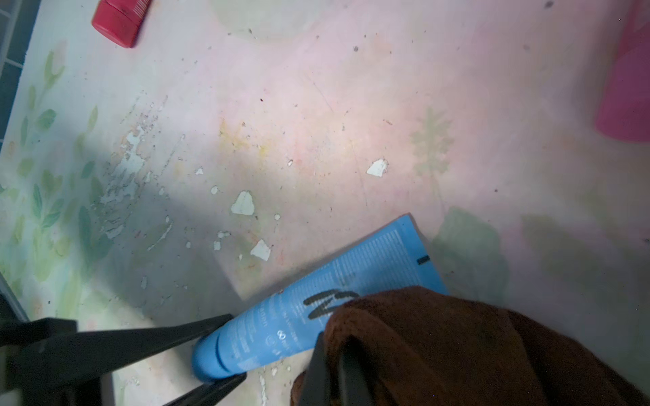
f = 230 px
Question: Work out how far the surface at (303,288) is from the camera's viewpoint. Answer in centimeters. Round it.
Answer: 13cm.

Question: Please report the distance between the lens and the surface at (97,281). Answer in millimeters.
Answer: 236mm.

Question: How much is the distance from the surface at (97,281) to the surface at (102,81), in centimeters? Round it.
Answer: 21cm.

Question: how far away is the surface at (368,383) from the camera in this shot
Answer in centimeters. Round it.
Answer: 7cm.

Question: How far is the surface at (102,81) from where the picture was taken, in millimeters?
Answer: 261mm.

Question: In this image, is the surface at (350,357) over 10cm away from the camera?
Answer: No.

